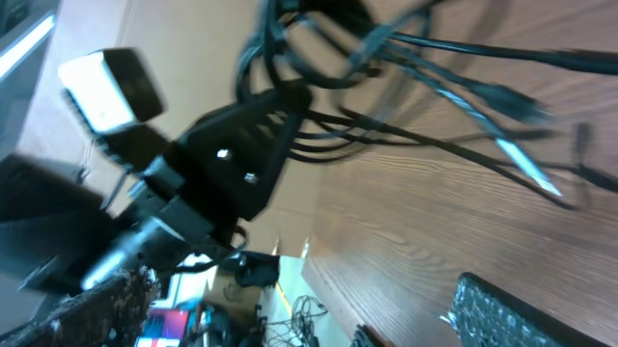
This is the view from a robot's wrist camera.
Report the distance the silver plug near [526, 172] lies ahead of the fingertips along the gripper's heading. 309 mm
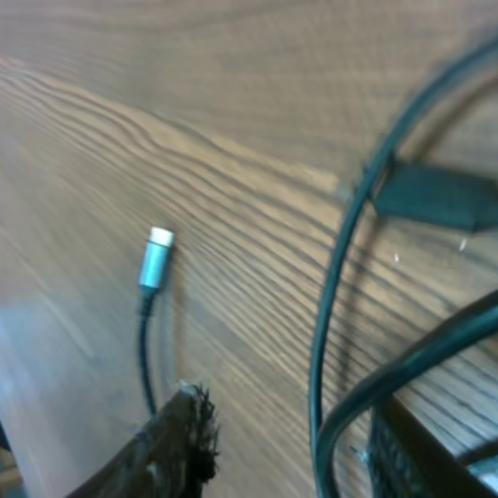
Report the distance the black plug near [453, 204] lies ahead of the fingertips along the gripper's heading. 34 mm
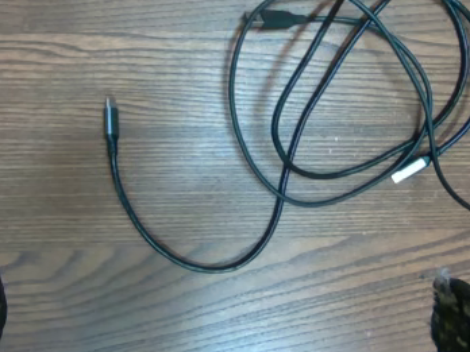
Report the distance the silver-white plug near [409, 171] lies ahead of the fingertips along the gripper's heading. 239 mm
